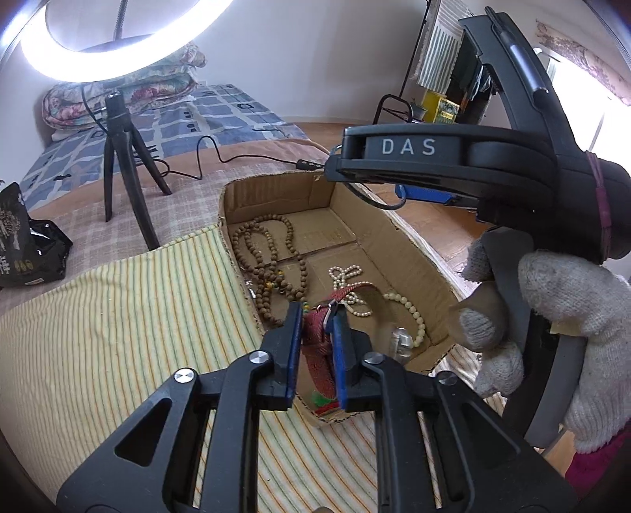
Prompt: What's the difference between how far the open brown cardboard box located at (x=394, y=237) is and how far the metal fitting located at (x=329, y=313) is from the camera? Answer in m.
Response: 0.154 m more distance.

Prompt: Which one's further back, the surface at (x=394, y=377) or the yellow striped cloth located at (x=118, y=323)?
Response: The yellow striped cloth located at (x=118, y=323), by depth.

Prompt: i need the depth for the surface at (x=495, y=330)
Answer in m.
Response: Depth: 0.076 m.

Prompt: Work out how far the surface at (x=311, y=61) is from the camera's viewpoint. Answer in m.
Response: I'd say 1.310 m.

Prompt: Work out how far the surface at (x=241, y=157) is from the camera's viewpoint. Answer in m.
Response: Maybe 0.438 m.

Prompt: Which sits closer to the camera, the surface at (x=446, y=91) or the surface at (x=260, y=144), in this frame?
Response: Should be the surface at (x=260, y=144).

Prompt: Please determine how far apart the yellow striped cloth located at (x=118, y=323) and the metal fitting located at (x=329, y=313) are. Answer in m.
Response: Best guess: 0.222 m.

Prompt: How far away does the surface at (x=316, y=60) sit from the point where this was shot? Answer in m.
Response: About 1.315 m.

